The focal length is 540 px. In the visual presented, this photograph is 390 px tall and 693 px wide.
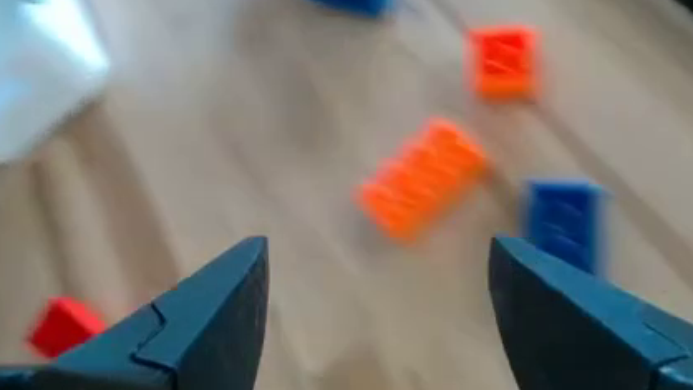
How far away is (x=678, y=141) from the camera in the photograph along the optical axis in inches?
10.64

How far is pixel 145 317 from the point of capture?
0.071 m

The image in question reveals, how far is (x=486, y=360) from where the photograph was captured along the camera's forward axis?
0.892 feet

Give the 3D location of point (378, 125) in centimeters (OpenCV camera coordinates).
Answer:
(1.9, -4.2, 32.5)

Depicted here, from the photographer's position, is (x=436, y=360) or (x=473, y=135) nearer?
(x=436, y=360)

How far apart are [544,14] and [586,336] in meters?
0.282

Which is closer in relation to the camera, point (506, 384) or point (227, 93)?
point (506, 384)

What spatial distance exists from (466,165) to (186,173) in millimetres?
185

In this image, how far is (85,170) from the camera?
38.5 centimetres

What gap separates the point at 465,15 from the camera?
32.8 centimetres

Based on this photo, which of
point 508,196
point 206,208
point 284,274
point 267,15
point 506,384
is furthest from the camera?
point 267,15

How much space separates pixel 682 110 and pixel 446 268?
0.473 feet

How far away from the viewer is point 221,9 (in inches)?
15.41

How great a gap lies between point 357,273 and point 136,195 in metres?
0.167

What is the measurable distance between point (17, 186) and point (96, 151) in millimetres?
75

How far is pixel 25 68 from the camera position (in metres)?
0.350

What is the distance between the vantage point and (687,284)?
254mm

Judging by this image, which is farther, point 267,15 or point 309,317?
point 267,15

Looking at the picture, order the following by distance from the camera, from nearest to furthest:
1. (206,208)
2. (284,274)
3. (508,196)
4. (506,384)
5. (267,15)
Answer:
1. (506,384)
2. (508,196)
3. (284,274)
4. (206,208)
5. (267,15)

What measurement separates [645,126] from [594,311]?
0.792 ft

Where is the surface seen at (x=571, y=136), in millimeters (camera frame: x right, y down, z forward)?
(119, -31, 288)

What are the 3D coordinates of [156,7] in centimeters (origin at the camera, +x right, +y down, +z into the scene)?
(-15.0, -14.8, 41.3)

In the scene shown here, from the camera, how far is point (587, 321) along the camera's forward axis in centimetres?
7.3
